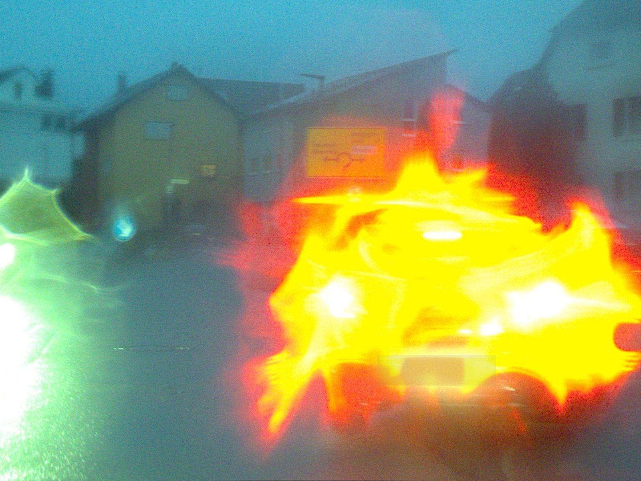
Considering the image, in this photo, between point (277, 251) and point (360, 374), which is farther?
point (277, 251)

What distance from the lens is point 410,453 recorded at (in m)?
8.33

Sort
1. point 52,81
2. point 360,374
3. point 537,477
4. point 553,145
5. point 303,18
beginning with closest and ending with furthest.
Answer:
1. point 537,477
2. point 360,374
3. point 303,18
4. point 553,145
5. point 52,81

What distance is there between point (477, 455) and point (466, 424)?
20cm

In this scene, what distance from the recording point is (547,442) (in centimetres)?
830

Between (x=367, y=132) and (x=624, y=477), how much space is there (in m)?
24.6

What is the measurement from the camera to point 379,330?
27.8 ft

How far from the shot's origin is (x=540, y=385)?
8186 millimetres

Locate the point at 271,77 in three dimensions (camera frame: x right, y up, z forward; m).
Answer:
(-1.15, 3.74, 31.82)

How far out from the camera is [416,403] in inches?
329

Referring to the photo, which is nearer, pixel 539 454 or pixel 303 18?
pixel 539 454

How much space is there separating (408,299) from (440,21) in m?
23.9

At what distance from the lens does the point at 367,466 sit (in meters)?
8.32

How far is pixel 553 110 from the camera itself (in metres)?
49.9

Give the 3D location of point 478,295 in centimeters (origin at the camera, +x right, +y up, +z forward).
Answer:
(96, -33, 832)

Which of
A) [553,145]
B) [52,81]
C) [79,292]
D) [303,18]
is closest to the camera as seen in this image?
[303,18]

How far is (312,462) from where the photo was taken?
832 centimetres

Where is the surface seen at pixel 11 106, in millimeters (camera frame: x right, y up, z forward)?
(-16949, 7284, 75128)

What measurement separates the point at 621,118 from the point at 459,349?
42.9 metres

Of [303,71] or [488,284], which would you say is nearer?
[488,284]

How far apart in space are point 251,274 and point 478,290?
24.0 metres

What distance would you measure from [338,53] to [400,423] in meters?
24.2

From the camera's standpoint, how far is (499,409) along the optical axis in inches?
324
